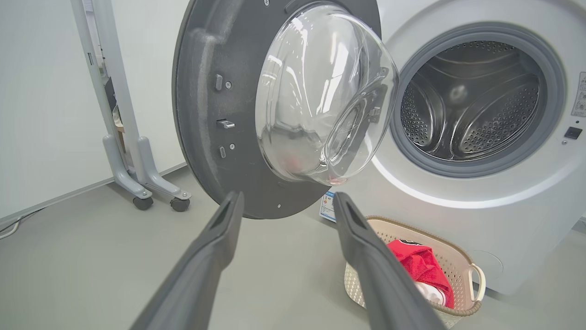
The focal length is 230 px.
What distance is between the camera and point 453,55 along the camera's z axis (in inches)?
19.33

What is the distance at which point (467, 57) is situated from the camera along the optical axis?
483 millimetres

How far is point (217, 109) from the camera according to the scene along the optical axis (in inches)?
5.86

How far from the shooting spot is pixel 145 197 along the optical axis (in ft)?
2.033

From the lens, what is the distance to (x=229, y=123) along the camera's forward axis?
0.507 feet

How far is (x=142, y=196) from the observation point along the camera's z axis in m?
0.615
